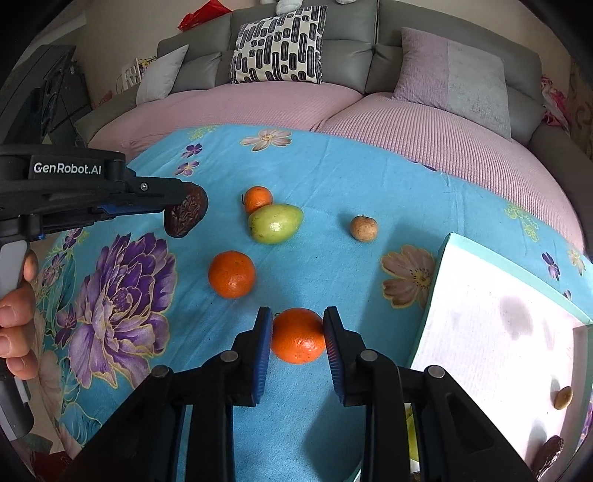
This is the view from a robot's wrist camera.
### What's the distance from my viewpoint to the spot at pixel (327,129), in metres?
0.408 m

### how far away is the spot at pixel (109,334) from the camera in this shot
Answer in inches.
6.1 in

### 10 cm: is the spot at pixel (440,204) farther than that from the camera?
yes

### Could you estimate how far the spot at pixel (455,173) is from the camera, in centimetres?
30.1 cm

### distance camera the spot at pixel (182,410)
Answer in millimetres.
60 mm

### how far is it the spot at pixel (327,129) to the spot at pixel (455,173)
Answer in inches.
10.3 in

